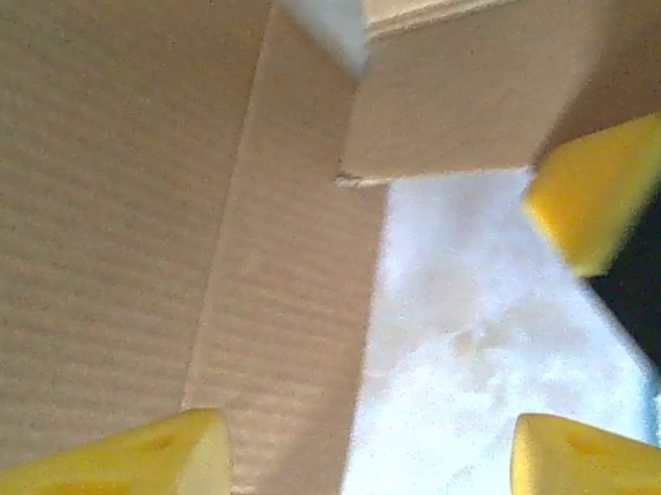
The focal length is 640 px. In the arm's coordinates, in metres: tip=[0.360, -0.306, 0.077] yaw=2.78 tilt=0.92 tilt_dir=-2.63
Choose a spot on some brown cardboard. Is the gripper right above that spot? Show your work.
Brown cardboard: pixel (111, 237)
Going straight down, the gripper lands at: (185, 409)
Offset right in the image ≈ -0.019 m
Offset up in the image ≈ 0.037 m
Image right, in the arm's axes = (cos(yaw), sin(yaw)) = (cos(2.78), sin(2.78)) = (-0.935, 0.354)
Image up, in the arm's axes = (-sin(yaw), cos(yaw)) = (-0.354, -0.935)
Move = offset right * image right + offset up * image up = -0.019 * (-0.935, 0.354) + 0.037 * (-0.354, -0.935) = (0.005, -0.041) m
New position = tip + move = (0.360, -0.306) + (0.005, -0.041) = (0.365, -0.347) m
Distance to move = sqrt(0.005^2 + (-0.041)^2) = 0.041 m
Lined up (within 0.02 m)? 0.041 >= 0.02, so no
